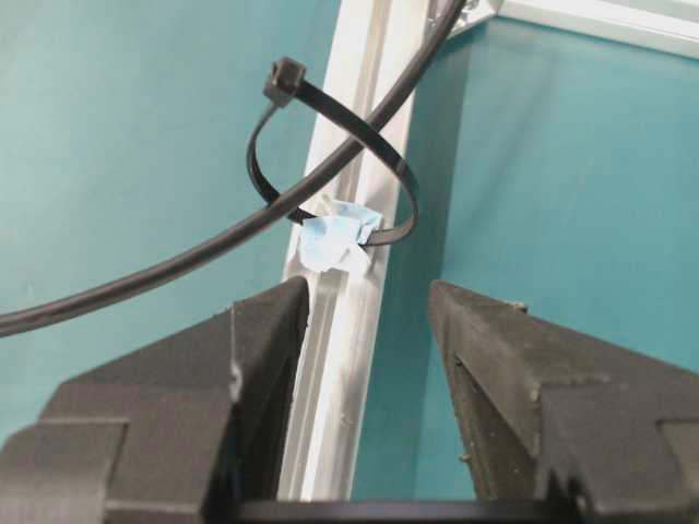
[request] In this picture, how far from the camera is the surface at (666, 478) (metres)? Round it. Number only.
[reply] 0.07
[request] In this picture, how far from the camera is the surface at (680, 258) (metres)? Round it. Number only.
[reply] 0.25
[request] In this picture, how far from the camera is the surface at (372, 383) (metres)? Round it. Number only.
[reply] 0.22
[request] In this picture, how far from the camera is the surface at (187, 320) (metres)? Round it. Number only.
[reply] 0.23
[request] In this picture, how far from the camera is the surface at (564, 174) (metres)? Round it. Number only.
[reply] 0.26
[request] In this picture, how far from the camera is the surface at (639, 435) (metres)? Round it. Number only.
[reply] 0.07
